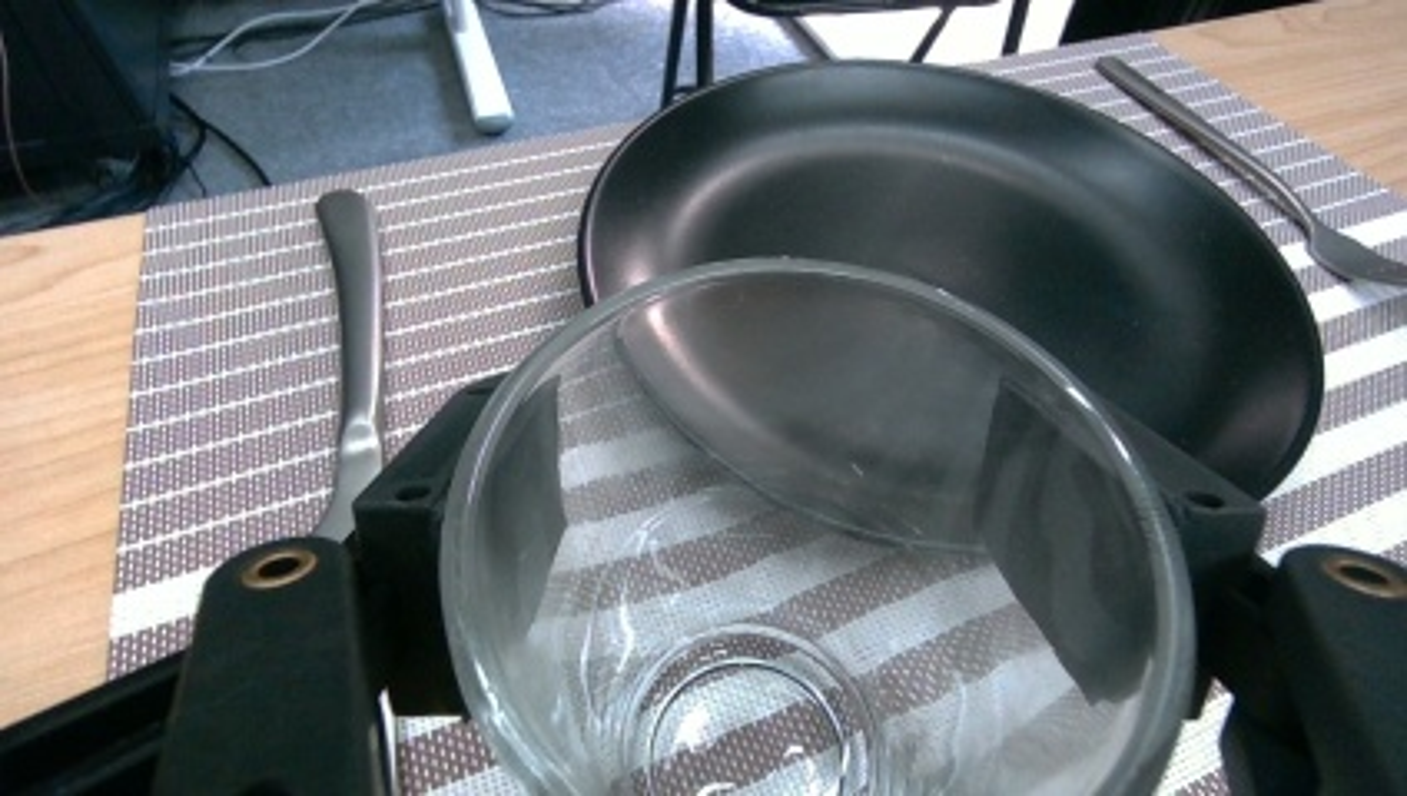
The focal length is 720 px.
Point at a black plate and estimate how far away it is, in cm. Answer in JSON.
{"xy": [934, 174], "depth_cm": 26.2}
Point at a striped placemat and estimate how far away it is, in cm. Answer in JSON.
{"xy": [230, 426], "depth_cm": 19.7}
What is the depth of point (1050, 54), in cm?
34.4
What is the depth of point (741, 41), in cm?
148.6
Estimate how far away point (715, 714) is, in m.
0.141
